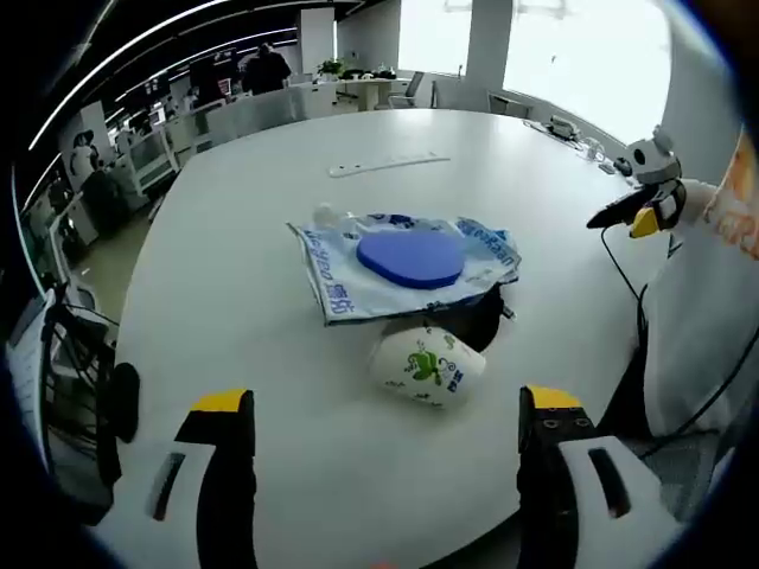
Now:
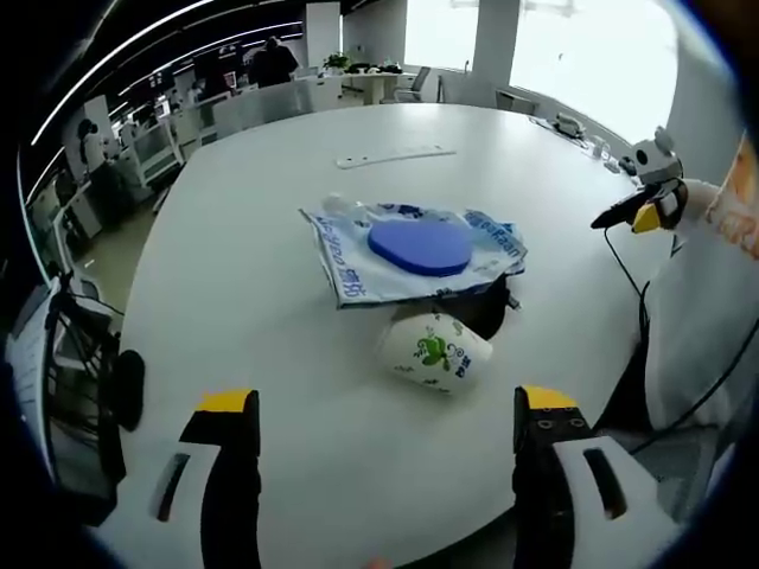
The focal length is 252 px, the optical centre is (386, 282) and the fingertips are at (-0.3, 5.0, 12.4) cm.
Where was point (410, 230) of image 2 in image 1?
[402, 241]
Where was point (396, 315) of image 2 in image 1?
[387, 330]
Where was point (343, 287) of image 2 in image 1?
[330, 304]
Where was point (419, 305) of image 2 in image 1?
[409, 319]
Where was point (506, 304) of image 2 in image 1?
[501, 313]
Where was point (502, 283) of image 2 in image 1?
[495, 293]
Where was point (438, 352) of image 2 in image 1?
[429, 367]
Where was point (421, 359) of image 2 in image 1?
[412, 374]
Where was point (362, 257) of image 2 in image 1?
[351, 271]
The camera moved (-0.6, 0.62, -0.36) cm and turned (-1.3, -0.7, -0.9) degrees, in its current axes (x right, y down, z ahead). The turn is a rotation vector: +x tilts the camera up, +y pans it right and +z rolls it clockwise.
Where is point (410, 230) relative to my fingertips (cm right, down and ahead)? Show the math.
In image 1: (402, 241)
Lens distortion: small
With the camera's turn undone = (402, 241) rotated by (1.3, 0.7, 0.9) degrees = (406, 235)
Parallax in y = 235 - 230 = 5 px, too small to triangulate
Estimated depth ~ 23.6 cm
Right of the camera = (x - centre x) * depth / focal length = (410 - 386) * 23.6 / 252 = 2.2 cm
Down from the camera = (y - centre y) * depth / focal length = (230 - 282) * 23.6 / 252 = -4.9 cm
From the fingertips = (right, down, depth) - fingertips = (2.2, -4.9, 23.6) - (-0.3, 5.0, 12.4) = (2.5, -9.9, 11.2) cm
If I closed now, would that point be between the fingertips? no
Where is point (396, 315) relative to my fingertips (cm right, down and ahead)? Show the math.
In image 1: (387, 330)
Lens distortion: small
With the camera's turn undone = (387, 330) rotated by (1.3, 0.7, 0.9) degrees = (389, 324)
Parallax in y = 324 - 315 = 9 px, too small to triangulate
Estimated depth ~ 19.2 cm
Right of the camera = (x - centre x) * depth / focal length = (396 - 386) * 19.2 / 252 = 0.8 cm
Down from the camera = (y - centre y) * depth / focal length = (315 - 282) * 19.2 / 252 = 2.5 cm
From the fingertips = (right, down, depth) - fingertips = (0.8, 2.5, 19.2) - (-0.3, 5.0, 12.4) = (1.1, -2.5, 6.8) cm
If I closed now, would that point be between the fingertips? no
